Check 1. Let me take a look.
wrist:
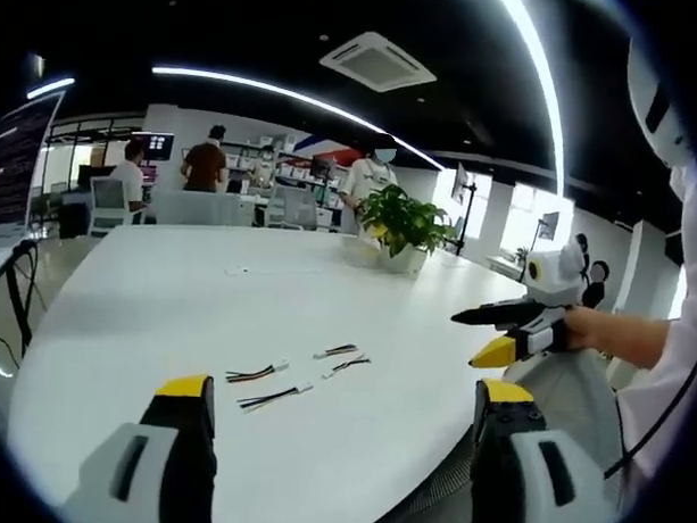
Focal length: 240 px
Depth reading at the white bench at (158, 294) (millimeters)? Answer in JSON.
{"value_mm": 363}
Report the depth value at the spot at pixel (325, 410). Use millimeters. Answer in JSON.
{"value_mm": 246}
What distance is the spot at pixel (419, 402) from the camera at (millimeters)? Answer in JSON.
{"value_mm": 286}
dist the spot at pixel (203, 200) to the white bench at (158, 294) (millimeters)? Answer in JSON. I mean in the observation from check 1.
{"value_mm": 813}
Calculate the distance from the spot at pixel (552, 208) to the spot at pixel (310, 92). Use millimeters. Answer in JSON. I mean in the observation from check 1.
{"value_mm": 5568}
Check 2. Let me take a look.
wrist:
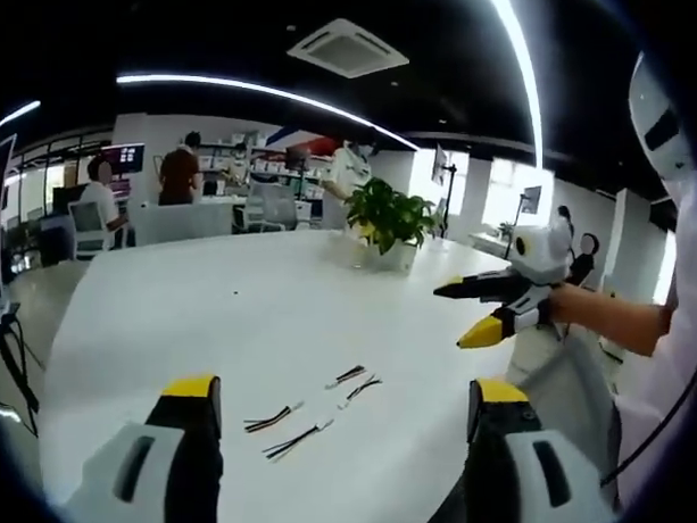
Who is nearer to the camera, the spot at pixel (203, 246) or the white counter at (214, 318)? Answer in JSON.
{"value": "white counter at (214, 318)"}
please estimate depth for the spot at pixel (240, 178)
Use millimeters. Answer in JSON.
{"value_mm": 4266}
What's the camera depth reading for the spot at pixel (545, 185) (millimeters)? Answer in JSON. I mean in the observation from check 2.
{"value_mm": 3804}
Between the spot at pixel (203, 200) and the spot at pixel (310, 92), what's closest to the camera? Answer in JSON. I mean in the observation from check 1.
{"value": "spot at pixel (203, 200)"}
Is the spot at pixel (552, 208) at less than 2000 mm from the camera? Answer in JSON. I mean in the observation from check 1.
{"value": false}
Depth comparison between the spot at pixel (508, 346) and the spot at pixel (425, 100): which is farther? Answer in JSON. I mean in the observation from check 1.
{"value": "spot at pixel (425, 100)"}
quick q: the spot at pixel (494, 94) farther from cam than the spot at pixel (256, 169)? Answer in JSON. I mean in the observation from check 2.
{"value": false}
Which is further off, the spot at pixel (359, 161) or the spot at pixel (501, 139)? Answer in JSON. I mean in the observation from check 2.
{"value": "spot at pixel (501, 139)"}
